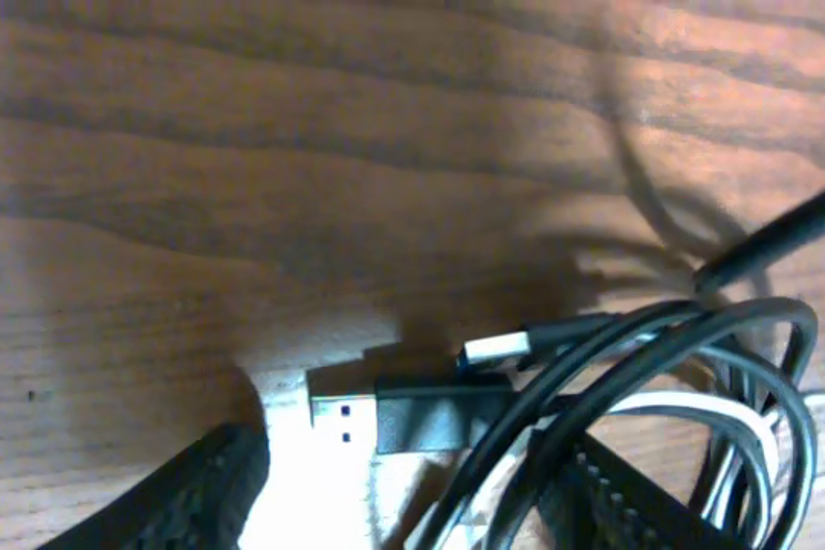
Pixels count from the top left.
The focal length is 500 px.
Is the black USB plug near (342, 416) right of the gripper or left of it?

left

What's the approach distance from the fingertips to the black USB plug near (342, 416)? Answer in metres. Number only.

0.005

